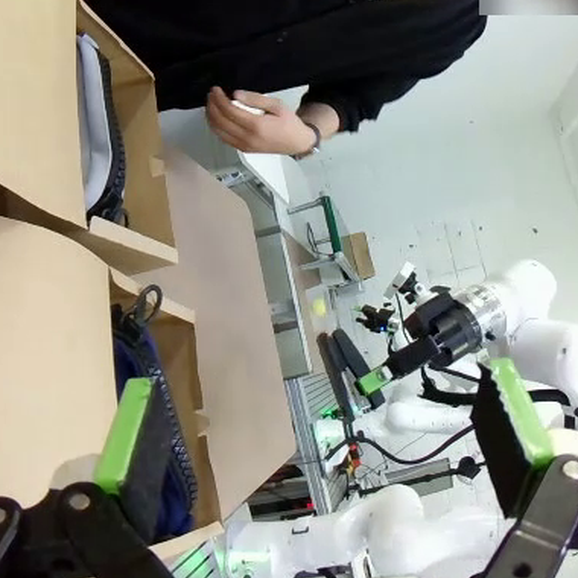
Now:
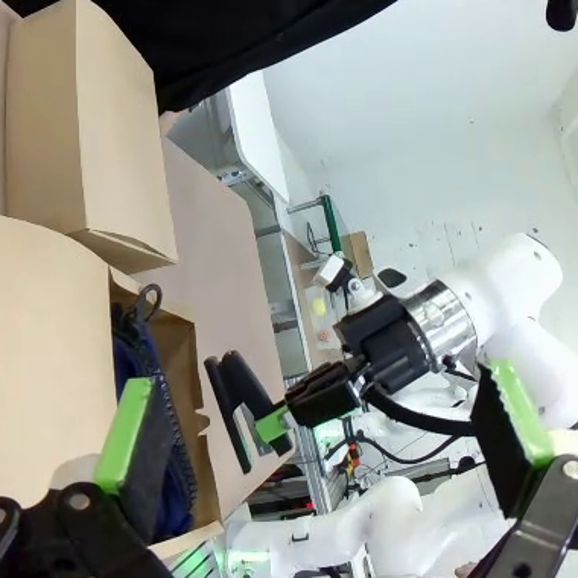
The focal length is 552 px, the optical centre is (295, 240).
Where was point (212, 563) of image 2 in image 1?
[212, 563]
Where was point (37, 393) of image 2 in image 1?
[37, 393]
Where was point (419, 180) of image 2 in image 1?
[419, 180]
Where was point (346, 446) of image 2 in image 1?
[346, 446]
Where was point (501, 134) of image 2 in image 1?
[501, 134]
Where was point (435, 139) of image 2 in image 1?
[435, 139]
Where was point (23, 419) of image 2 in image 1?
[24, 419]
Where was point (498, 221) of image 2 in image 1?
[498, 221]
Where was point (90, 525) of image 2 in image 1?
on the gripper
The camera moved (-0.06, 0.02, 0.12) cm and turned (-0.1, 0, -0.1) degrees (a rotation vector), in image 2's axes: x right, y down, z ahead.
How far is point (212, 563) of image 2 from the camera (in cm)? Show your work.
Match in image 1: (212, 563)
Lens distortion: too large to triangulate
Estimated depth: about 89.7 cm
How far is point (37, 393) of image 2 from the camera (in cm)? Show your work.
Match in image 1: (37, 393)
Lens distortion: too large to triangulate
Estimated depth: about 30.4 cm
